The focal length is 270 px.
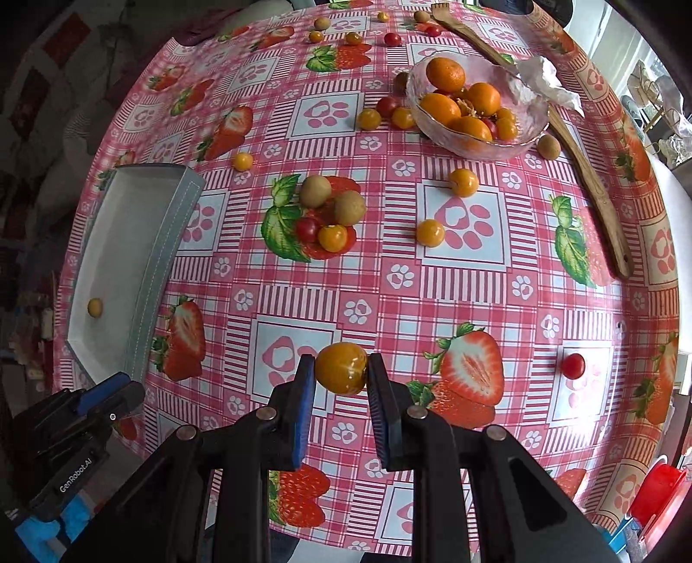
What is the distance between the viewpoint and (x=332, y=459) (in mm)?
187

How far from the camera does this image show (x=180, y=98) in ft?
1.02

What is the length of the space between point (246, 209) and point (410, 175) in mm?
152

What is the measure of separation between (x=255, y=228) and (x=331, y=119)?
0.446ft

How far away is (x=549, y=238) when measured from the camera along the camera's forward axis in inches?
6.64

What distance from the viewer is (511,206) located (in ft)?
0.59

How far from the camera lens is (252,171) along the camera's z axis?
0.785 feet

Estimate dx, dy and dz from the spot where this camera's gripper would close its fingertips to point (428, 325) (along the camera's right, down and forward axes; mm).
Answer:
(64, -15, 57)

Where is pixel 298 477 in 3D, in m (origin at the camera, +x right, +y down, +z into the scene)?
(-0.035, 0.157, 0.190)

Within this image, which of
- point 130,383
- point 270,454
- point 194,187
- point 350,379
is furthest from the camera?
point 194,187

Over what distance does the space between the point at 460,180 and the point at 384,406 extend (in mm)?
174

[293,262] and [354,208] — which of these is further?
[293,262]

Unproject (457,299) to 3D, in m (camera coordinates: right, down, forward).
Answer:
(0.087, 0.003, 0.183)

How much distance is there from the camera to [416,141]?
0.674 ft

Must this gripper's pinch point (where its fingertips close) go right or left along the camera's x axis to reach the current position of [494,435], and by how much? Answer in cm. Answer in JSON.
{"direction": "right", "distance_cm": 4.4}

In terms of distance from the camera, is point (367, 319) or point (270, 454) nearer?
point (270, 454)

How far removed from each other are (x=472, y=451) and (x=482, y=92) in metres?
0.27

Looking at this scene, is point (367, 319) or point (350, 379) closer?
point (350, 379)

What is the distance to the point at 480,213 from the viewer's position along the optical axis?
0.19 m

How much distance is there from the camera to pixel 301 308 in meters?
0.21

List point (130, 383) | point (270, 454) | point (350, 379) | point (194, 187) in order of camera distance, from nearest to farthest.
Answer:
point (270, 454), point (350, 379), point (130, 383), point (194, 187)

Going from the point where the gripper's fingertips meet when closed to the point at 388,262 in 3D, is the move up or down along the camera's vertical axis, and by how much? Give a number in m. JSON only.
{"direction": "up", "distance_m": 0.062}

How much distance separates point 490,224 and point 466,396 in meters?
0.14

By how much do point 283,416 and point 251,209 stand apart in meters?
0.21

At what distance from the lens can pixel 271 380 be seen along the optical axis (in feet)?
0.68

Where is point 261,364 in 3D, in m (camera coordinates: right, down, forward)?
(-0.065, 0.057, 0.209)

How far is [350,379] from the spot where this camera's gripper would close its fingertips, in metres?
0.03
